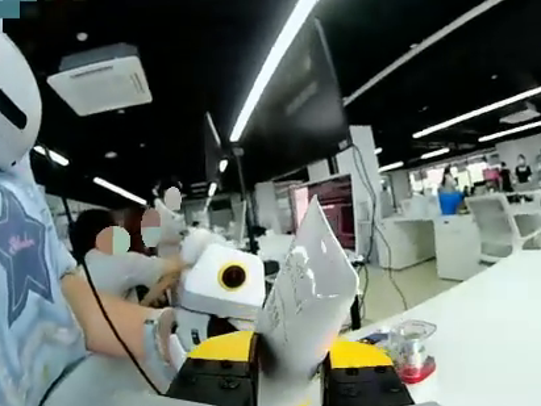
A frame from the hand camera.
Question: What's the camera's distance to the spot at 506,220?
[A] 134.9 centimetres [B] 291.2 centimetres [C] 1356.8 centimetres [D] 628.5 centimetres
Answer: [A]

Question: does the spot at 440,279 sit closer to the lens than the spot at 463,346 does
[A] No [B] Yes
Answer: [A]

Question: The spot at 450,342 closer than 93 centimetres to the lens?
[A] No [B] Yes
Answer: [B]

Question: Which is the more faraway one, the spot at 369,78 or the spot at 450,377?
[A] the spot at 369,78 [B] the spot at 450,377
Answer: [A]

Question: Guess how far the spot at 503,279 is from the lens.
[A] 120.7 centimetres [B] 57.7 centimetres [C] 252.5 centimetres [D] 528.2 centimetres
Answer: [B]

